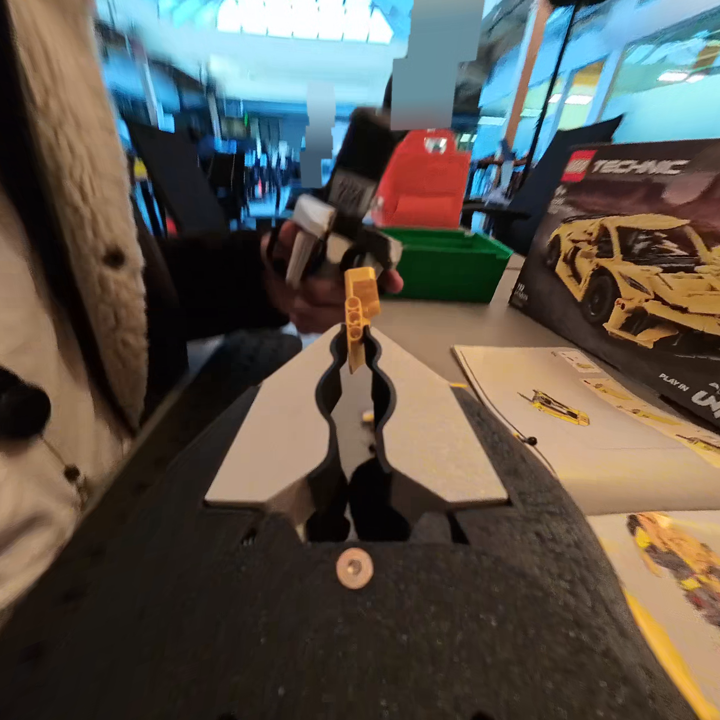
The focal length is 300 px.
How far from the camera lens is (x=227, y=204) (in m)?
3.138

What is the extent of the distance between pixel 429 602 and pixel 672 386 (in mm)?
476

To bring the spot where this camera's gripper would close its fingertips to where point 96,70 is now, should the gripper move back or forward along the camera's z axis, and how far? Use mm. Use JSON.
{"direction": "forward", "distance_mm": 26}

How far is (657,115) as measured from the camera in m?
3.773

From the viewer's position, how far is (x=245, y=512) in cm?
6.2

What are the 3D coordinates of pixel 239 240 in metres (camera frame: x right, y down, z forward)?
(-0.126, -0.125, 0.317)

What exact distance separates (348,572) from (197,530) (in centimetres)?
3.1

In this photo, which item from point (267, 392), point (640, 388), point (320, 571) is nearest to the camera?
point (320, 571)

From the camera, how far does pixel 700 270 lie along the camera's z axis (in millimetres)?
330

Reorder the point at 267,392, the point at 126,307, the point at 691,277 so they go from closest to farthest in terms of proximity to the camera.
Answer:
the point at 267,392, the point at 126,307, the point at 691,277

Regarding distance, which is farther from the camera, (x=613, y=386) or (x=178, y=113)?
(x=178, y=113)

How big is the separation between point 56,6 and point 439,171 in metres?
1.010

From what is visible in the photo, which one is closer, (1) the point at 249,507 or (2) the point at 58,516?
(1) the point at 249,507

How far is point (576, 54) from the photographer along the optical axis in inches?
184.52

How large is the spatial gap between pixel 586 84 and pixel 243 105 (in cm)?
555.9

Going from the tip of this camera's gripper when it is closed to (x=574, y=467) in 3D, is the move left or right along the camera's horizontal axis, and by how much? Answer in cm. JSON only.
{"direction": "right", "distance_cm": 17.4}

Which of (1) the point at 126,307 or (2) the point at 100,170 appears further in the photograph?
(1) the point at 126,307

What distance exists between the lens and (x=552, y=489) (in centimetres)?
6.5

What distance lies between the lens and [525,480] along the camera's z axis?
67mm

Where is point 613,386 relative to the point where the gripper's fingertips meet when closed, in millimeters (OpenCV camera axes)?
(319, 48, 227)

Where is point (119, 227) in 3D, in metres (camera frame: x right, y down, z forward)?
(-0.158, -0.087, 0.199)

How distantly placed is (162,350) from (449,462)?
30.0 cm

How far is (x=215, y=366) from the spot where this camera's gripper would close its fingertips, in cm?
24.9

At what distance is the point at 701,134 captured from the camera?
10.893 feet

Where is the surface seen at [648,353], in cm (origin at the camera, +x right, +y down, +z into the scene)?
(36.3, -0.8, 38.0)

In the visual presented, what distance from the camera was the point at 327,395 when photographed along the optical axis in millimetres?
100

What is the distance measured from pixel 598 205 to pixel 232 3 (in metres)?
6.486
